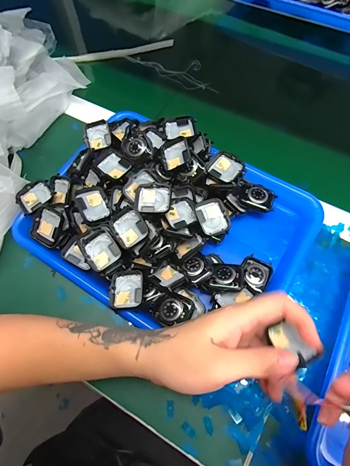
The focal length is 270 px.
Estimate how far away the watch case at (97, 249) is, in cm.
30.8
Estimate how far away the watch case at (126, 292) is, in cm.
30.2
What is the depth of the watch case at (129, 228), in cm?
31.0
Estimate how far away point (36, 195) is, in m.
0.34
